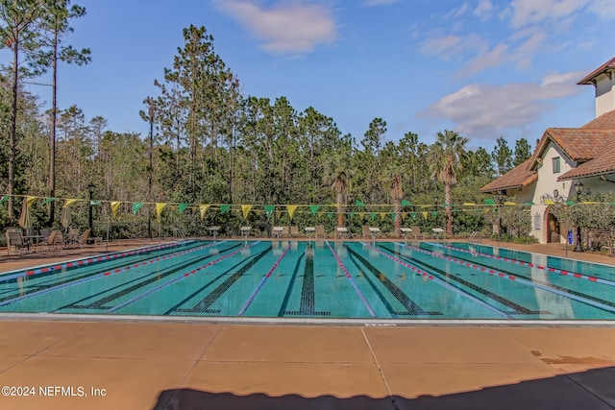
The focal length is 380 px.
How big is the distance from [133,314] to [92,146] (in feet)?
150

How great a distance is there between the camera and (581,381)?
133 inches

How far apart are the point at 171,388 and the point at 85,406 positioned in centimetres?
63

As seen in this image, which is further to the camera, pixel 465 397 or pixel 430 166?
pixel 430 166

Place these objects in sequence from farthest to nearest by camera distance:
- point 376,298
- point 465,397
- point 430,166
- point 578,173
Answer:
1. point 430,166
2. point 578,173
3. point 376,298
4. point 465,397

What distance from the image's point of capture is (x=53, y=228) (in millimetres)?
17922

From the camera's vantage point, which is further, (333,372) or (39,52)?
(39,52)

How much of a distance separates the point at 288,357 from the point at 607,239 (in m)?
14.9

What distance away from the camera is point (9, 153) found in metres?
17.9

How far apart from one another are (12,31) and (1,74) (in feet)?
7.07

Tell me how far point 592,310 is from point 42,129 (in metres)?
43.9

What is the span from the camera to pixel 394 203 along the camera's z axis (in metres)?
25.3

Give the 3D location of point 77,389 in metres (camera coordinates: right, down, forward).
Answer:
(-1.94, 1.56, 3.21)

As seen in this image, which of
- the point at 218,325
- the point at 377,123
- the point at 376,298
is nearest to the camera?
the point at 218,325

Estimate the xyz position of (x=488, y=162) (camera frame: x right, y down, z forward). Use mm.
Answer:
(24543, -5729, 51625)

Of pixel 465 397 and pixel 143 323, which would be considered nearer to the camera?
pixel 465 397

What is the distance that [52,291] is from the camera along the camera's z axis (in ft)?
26.4

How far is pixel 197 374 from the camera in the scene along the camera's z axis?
3.50 m

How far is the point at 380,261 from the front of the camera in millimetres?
13500

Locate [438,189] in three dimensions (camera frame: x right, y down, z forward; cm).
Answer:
(1247, -146, 3622)

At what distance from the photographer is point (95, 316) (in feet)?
18.8

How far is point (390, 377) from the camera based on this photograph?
3.46m

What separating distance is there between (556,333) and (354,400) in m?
3.39
